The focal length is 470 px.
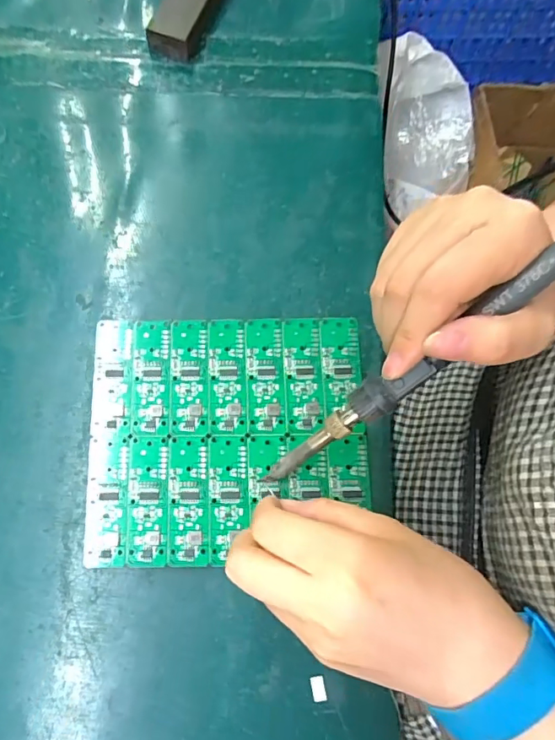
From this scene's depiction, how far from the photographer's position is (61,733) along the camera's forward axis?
20.3 centimetres

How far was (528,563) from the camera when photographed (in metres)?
0.200

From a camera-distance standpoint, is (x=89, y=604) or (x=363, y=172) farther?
(x=363, y=172)

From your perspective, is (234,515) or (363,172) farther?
(363,172)

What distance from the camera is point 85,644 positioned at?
0.720ft

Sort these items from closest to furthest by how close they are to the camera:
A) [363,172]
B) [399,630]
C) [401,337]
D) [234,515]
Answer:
1. [399,630]
2. [401,337]
3. [234,515]
4. [363,172]

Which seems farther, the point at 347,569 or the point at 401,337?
the point at 401,337

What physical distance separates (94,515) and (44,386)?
0.279ft

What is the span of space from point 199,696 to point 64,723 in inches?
2.72

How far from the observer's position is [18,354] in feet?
0.881

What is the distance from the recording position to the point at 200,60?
1.151 feet

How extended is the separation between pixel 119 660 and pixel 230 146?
323mm

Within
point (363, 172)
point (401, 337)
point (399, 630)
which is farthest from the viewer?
point (363, 172)

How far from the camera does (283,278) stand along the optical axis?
307 millimetres

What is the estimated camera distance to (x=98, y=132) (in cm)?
32.4

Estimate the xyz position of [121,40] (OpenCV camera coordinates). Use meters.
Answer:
(-0.115, -0.225, 0.352)

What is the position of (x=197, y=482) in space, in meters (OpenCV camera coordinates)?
(-0.045, 0.064, 0.245)

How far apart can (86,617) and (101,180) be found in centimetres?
26.8

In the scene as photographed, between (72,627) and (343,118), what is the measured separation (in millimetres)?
359

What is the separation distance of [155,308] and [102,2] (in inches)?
9.46

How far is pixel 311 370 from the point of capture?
0.275 m

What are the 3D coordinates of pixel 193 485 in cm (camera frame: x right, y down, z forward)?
(-4.8, 6.5, 24.4)

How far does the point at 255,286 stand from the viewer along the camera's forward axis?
303 millimetres
